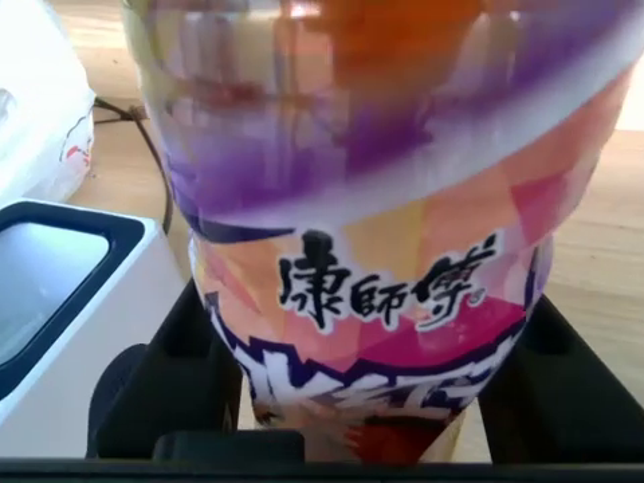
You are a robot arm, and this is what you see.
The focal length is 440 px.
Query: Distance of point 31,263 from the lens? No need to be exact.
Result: Point 31,263 sits about 0.18 metres away.
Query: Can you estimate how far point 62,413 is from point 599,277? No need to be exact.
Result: Looks like 0.26 metres.
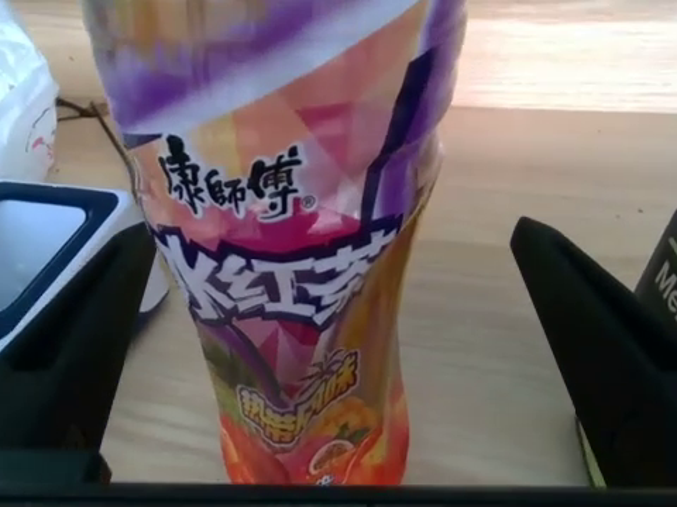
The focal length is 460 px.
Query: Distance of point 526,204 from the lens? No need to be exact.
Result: Point 526,204 sits about 0.31 metres away.
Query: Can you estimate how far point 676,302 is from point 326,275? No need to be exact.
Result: Looks like 0.11 metres.
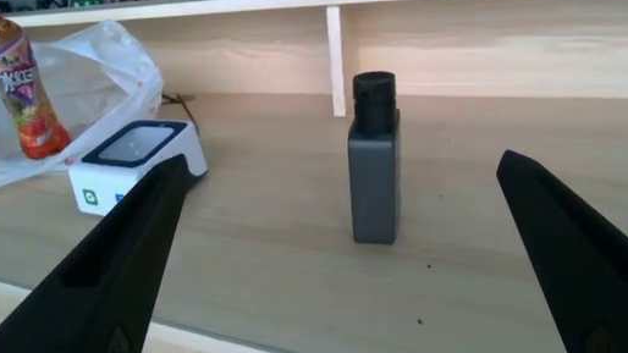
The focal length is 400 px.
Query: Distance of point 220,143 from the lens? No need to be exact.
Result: Point 220,143 sits about 0.57 metres away.
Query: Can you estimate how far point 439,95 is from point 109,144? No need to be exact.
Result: Looks like 0.46 metres.
